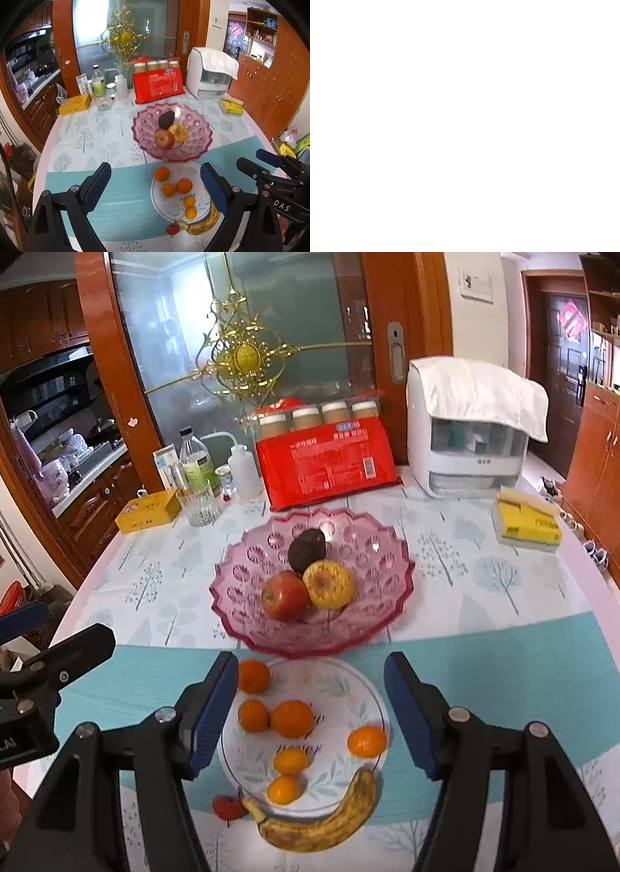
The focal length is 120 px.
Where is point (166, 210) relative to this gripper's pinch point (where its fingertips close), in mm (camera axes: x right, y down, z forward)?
(32, 179, 142)

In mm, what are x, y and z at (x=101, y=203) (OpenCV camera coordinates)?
(-151, 206, 270)

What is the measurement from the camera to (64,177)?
1.002ft

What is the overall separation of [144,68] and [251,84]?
78.43 inches

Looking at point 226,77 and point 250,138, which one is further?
point 226,77

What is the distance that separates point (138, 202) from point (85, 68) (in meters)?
0.732

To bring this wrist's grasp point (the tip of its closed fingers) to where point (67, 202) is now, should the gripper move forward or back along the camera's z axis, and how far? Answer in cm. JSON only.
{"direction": "back", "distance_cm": 7.8}

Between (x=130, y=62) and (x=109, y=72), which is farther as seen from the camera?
(x=109, y=72)

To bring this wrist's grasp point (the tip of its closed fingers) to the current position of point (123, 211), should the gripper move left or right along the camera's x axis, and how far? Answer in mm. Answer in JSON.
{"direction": "left", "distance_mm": 82}

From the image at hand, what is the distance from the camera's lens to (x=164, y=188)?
290 millimetres

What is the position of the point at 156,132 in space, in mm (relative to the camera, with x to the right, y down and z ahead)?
(8, 5, 422)

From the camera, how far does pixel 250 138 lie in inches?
17.71

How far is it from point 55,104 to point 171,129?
175.1 cm

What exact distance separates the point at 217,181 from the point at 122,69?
2.461 feet

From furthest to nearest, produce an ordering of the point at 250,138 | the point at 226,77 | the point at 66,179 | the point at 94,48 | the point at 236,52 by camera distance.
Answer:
the point at 236,52 → the point at 226,77 → the point at 94,48 → the point at 250,138 → the point at 66,179

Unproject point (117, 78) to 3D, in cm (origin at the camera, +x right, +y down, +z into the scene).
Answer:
(-20.0, -28.1, 57.4)

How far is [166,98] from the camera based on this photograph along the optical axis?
0.631m

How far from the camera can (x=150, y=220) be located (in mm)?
252

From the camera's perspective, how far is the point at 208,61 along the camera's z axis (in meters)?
0.460

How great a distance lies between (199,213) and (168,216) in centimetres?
8.8

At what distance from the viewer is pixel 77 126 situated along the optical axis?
18.54 inches

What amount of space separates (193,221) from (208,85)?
24.38 inches

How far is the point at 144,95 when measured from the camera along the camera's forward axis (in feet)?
1.806

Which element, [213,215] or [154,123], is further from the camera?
[154,123]

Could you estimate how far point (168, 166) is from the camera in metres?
0.366

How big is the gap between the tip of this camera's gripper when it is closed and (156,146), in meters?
0.262

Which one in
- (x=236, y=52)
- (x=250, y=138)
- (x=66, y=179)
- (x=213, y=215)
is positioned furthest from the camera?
(x=236, y=52)
